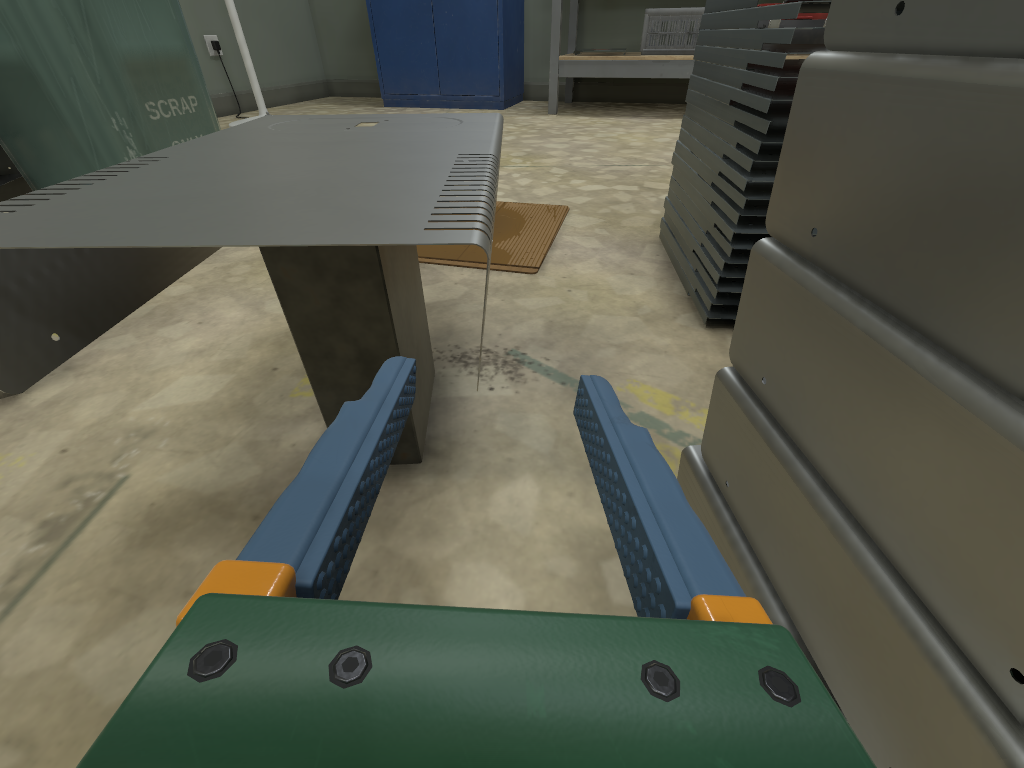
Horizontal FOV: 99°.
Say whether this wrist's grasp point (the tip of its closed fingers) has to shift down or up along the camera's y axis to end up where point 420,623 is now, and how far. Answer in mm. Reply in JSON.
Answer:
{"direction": "down", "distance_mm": 30}

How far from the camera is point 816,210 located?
20.2 centimetres

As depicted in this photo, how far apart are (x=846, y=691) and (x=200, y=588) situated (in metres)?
0.261

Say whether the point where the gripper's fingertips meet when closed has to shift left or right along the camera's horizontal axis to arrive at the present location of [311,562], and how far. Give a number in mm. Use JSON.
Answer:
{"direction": "left", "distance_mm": 29}

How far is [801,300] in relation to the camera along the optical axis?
205 mm

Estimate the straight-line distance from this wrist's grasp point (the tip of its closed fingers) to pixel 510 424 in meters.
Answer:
0.305

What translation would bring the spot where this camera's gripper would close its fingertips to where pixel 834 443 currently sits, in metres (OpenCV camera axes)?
(0.151, 0.026, 0.030)

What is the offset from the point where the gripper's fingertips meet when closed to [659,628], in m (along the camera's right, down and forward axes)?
(0.026, 0.032, -0.108)

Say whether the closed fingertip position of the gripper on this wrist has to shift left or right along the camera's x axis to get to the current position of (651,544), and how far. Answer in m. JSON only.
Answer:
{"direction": "right", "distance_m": 0.034}

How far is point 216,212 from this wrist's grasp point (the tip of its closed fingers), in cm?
16.1

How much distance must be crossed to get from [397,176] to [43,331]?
21.3 centimetres

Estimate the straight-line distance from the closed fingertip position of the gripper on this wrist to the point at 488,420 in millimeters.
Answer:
311

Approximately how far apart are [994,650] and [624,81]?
10.335ft

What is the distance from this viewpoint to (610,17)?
2453 millimetres

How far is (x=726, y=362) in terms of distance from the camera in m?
0.555

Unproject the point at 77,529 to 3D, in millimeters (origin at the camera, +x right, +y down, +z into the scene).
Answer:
(-371, 124, 374)

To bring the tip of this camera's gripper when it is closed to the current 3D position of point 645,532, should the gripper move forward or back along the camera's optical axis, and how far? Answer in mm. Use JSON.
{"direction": "back", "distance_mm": 76}

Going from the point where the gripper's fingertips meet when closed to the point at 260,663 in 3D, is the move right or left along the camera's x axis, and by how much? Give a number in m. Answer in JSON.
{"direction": "left", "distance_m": 0.023}

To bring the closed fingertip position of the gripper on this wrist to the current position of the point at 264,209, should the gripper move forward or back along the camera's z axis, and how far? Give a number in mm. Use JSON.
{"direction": "forward", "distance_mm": 41}

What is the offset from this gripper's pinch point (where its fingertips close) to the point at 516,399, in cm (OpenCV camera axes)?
(1.1, 1.7, 33.4)
